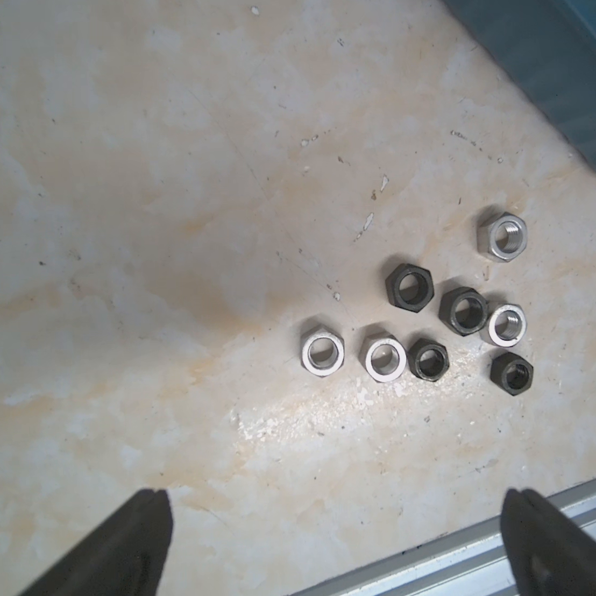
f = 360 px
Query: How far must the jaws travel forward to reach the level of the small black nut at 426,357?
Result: 11 cm.
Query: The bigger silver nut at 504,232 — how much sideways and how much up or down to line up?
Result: Right: 10 cm and up: 2 cm.
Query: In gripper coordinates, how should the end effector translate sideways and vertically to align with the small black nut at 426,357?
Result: Right: 6 cm and down: 4 cm.
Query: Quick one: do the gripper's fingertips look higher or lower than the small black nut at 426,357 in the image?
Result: Lower.
